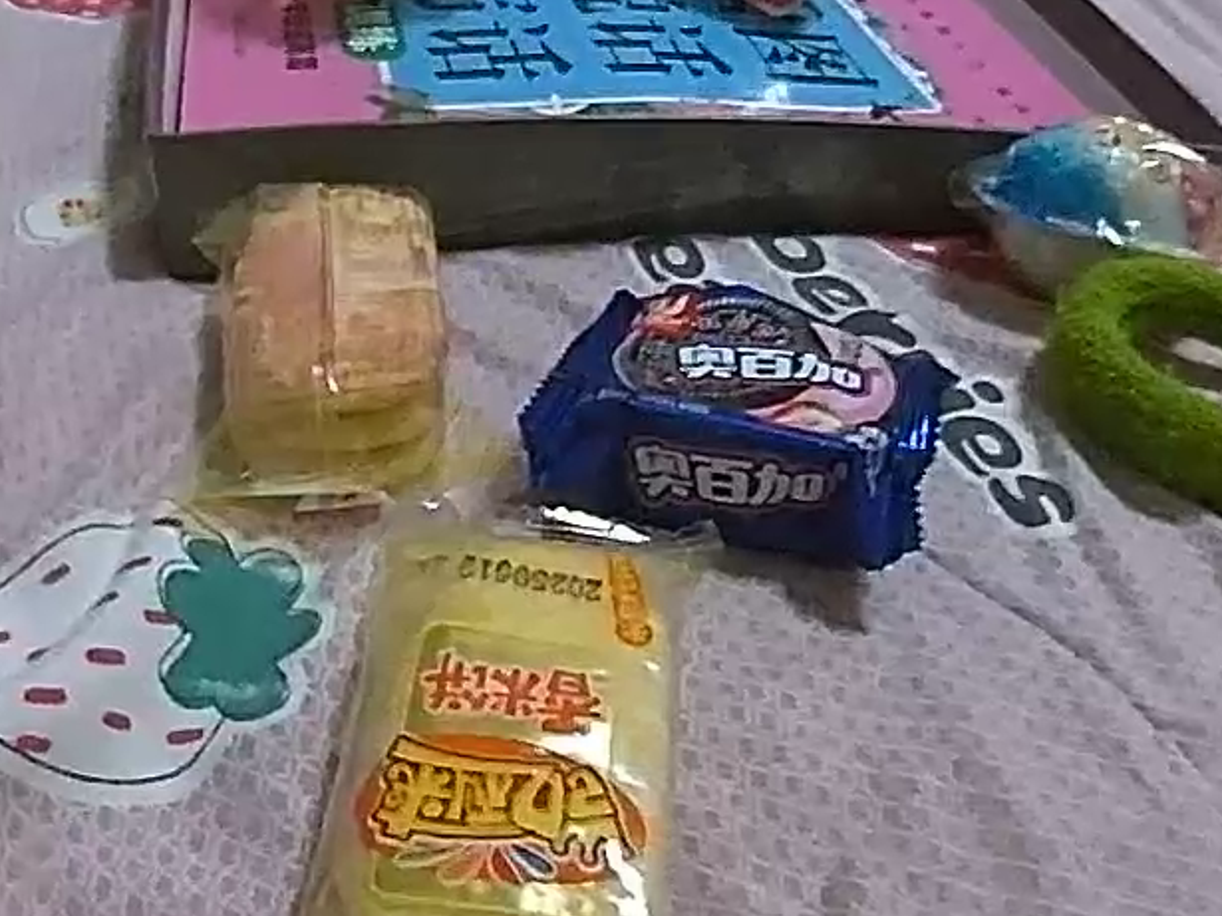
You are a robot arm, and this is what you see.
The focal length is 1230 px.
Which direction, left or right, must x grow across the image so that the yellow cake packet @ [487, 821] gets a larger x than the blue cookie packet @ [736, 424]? Left.
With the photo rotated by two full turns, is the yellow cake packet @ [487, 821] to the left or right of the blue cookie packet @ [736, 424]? Left.
